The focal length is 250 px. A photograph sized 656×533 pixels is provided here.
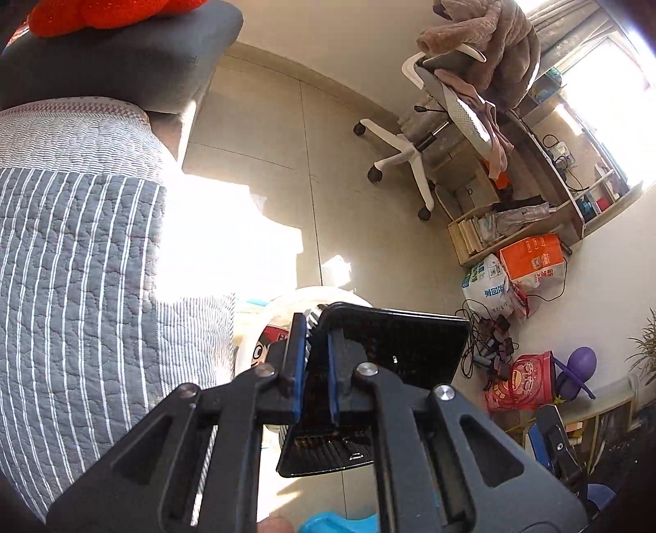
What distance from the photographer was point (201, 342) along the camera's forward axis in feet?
0.68

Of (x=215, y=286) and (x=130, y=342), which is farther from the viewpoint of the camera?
(x=215, y=286)

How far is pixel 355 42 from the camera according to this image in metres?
0.94

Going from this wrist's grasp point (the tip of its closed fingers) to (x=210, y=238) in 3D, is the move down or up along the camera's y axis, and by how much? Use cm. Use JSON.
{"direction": "up", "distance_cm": 5.7}

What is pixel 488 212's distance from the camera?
1074 mm

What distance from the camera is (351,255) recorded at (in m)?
0.76

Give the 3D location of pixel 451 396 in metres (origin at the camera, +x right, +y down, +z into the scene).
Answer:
(0.042, 0.043, 0.061)

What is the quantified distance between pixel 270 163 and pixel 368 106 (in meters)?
0.95

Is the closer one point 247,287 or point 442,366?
point 442,366

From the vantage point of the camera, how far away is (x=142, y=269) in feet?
0.65

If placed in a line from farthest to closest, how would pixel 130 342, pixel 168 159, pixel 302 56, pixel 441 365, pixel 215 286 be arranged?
pixel 302 56 > pixel 168 159 > pixel 215 286 > pixel 130 342 > pixel 441 365

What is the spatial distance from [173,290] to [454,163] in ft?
5.16

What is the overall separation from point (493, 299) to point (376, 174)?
0.78 metres

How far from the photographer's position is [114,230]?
0.19 metres

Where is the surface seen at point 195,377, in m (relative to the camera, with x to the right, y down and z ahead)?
(-0.108, 0.106, 0.188)

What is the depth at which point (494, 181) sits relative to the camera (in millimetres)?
1162

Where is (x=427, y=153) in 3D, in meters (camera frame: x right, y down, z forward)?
(0.656, -0.614, 1.296)

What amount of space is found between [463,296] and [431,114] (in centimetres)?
96.2

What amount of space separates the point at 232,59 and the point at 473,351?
1808 millimetres

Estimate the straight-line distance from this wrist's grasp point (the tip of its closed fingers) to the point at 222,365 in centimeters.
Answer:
15.0

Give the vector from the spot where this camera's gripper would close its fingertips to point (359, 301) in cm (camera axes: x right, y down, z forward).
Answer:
(4.8, 1.2, 14.1)

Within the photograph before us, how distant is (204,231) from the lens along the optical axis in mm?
267

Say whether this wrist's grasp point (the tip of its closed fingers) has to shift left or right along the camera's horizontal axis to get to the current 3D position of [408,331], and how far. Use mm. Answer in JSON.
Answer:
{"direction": "right", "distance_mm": 50}

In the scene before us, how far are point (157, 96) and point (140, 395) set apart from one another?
0.39 meters

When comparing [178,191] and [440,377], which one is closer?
[440,377]

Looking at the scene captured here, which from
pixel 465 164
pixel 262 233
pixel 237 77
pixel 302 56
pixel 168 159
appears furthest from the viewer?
pixel 465 164

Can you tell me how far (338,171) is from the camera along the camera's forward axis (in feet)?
2.96
